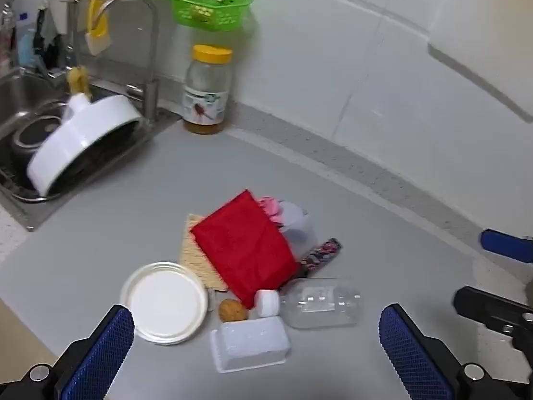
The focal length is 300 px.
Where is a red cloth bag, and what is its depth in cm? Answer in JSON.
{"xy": [244, 245], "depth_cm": 35.9}
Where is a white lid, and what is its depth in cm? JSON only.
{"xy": [166, 300], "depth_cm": 31.5}
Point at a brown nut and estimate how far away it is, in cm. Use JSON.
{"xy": [230, 308], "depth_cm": 33.1}
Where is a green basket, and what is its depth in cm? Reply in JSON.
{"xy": [196, 6], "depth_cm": 38.2}
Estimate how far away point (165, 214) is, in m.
0.42
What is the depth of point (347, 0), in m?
0.37
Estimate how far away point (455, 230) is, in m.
0.54
